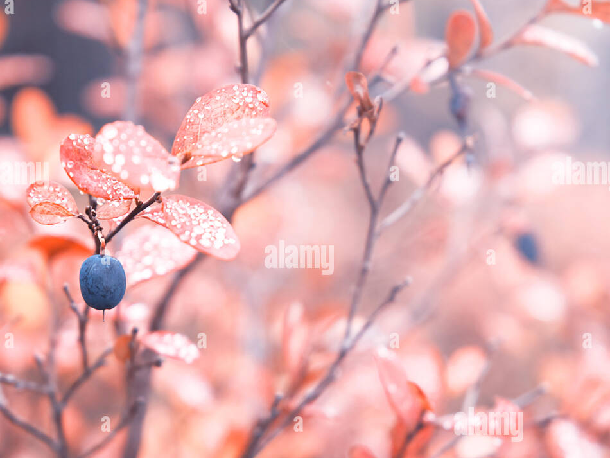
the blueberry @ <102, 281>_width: 0.9 centimeters
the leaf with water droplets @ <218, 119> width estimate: 1.3 centimeters
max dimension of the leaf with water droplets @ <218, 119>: 2.0 centimeters
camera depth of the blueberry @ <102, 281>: 12.2 centimeters
